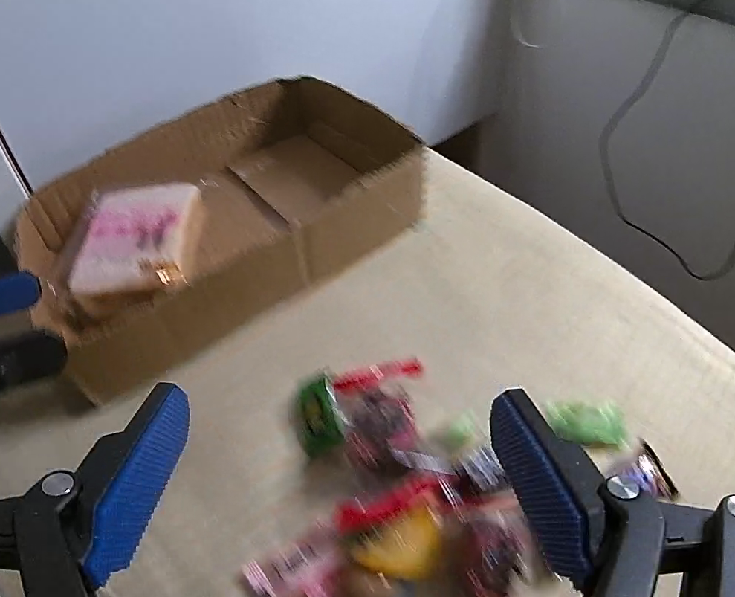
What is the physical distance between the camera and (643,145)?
47.1cm

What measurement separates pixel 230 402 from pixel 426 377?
10.7 cm

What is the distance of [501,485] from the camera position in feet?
0.657

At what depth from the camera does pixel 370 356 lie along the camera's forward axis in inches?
10.05

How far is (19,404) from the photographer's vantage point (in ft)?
0.748

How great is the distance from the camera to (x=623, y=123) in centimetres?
47.7

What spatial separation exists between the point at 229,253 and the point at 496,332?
0.181 m

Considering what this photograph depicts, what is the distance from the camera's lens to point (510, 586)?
0.501 ft

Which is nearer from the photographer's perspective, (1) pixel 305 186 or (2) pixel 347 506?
(2) pixel 347 506

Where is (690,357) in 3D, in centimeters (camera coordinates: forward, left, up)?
(24.1, -20.8, -4.0)

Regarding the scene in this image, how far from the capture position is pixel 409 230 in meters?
0.314

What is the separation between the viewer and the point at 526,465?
9.1 centimetres

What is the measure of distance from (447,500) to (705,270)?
536 millimetres

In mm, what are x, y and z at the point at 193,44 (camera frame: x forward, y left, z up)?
(309, 137, 202)

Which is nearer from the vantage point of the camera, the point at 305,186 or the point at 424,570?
the point at 424,570

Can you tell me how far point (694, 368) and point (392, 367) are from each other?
0.638 ft

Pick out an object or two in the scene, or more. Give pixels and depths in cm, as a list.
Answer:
- striped cloth [666, 323]: 25.8 cm

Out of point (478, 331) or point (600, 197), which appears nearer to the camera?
point (478, 331)
